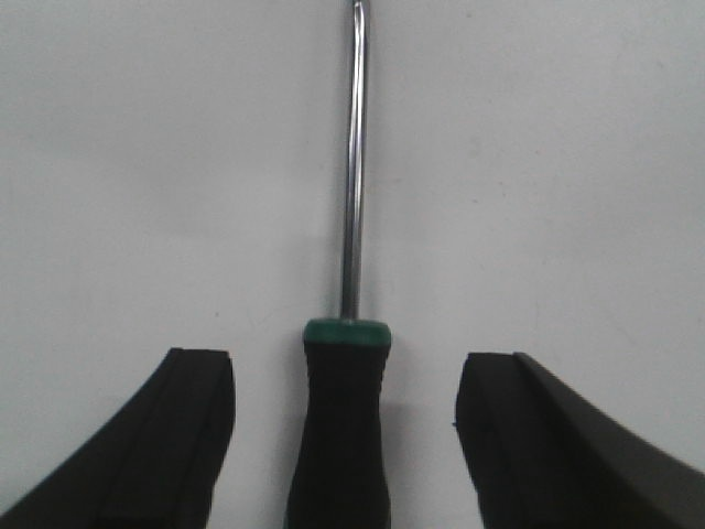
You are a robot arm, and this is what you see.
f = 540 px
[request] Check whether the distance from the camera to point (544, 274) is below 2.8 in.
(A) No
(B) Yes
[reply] (A) No
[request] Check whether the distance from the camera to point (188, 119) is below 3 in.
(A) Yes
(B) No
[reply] (B) No
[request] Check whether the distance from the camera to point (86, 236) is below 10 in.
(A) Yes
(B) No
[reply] (A) Yes
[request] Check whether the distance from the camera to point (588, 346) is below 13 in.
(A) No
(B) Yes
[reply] (B) Yes
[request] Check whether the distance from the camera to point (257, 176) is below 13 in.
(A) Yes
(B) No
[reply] (A) Yes
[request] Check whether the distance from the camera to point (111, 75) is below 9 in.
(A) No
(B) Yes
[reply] (B) Yes
